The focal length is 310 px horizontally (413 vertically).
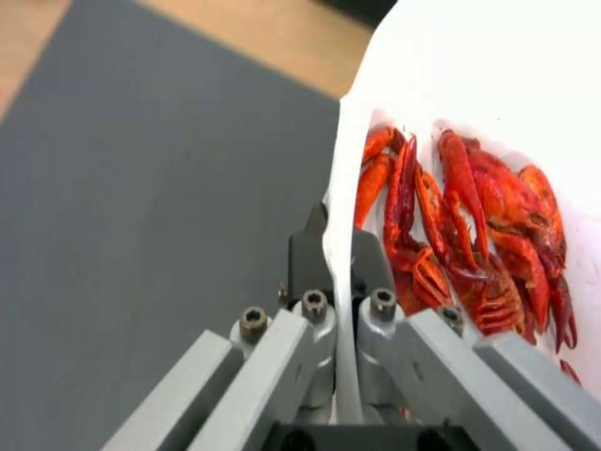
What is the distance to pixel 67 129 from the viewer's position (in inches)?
10.43

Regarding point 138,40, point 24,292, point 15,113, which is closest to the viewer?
point 24,292

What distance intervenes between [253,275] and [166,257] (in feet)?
0.248

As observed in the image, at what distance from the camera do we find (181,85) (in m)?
0.322

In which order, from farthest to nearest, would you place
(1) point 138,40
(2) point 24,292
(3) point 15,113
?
(1) point 138,40, (3) point 15,113, (2) point 24,292

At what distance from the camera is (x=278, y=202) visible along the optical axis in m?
0.316

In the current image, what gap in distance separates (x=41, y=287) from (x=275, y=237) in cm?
18.7

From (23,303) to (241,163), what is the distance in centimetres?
19.4

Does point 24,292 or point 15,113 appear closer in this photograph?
point 24,292

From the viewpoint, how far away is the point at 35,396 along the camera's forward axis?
20.1 cm

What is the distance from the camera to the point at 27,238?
0.228m

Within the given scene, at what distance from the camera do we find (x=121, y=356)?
0.226 meters

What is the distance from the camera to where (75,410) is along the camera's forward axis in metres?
0.206

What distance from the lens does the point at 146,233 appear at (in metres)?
0.260

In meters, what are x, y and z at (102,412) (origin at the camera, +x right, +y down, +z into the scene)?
(-0.139, 0.098, 0.211)

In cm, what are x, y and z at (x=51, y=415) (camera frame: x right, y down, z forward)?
(-16.7, 9.5, 20.1)

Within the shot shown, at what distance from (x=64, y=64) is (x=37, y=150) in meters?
0.075

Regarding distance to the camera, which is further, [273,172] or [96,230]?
[273,172]

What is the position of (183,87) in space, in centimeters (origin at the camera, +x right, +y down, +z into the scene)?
(-12.4, -11.1, 32.2)

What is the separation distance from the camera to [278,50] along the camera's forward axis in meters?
0.395

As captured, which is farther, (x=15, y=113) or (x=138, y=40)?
(x=138, y=40)

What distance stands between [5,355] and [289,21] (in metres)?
0.401

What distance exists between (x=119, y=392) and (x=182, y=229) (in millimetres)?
107
